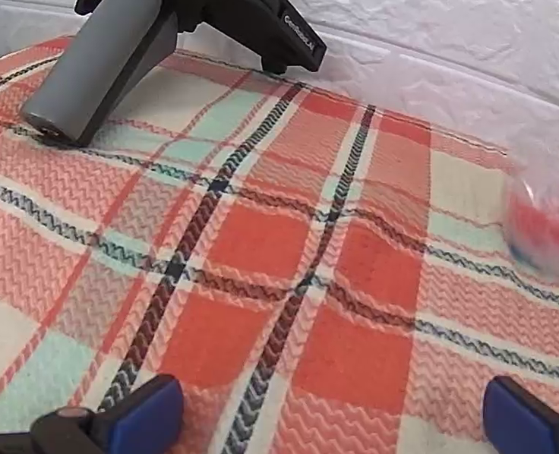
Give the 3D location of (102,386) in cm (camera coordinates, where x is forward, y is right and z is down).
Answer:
(14.2, -4.8, 4.2)

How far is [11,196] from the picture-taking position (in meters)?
0.201

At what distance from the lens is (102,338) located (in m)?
0.156

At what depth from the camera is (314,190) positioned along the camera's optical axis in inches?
9.49

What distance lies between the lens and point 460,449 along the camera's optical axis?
13.8 centimetres

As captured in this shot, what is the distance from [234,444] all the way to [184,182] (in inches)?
4.82

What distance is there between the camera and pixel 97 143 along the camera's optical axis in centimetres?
25.1

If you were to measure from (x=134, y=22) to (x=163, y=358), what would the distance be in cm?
17.4

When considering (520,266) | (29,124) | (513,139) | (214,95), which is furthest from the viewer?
(513,139)

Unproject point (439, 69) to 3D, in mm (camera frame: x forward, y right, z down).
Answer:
(374, 110, -111)

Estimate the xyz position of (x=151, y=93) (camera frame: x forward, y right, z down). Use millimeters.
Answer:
(301, -71, -73)

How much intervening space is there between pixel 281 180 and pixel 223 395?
0.119 m

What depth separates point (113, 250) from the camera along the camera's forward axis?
190 mm

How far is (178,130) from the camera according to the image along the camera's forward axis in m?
0.268

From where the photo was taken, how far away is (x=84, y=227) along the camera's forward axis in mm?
197

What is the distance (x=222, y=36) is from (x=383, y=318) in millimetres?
274

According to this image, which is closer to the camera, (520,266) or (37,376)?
(37,376)

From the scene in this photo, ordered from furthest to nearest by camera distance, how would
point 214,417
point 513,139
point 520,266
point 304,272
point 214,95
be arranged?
point 513,139 → point 214,95 → point 520,266 → point 304,272 → point 214,417

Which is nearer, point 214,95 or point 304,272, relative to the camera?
point 304,272

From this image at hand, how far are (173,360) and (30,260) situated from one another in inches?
2.59

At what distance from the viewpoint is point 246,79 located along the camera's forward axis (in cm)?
35.0

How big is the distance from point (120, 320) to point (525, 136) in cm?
32.4

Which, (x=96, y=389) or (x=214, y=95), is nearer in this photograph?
(x=96, y=389)
